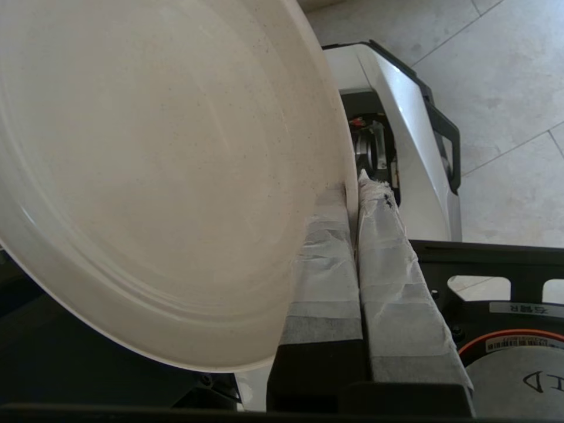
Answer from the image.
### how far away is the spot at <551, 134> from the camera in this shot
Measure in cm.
90.8

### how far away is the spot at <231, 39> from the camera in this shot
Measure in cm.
14.7

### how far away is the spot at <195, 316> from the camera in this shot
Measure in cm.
20.7

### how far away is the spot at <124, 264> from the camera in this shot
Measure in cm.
21.4

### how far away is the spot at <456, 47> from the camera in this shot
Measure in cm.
92.3

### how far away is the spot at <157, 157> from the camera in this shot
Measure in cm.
19.9

